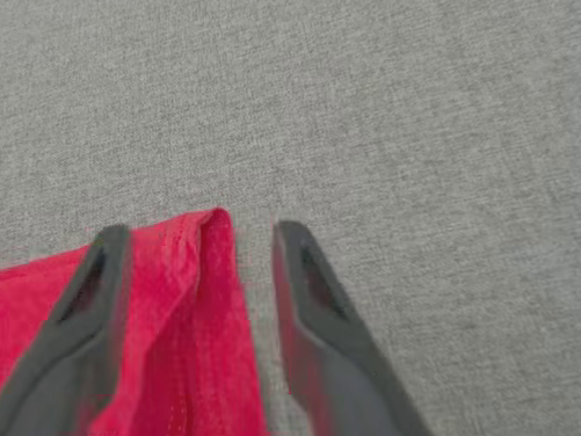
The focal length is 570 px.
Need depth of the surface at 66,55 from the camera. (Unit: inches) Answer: 8.8
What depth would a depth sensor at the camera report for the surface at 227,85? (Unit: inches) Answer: 7.7
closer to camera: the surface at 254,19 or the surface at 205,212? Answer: surface at 205,212
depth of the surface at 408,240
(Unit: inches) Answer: 6.4
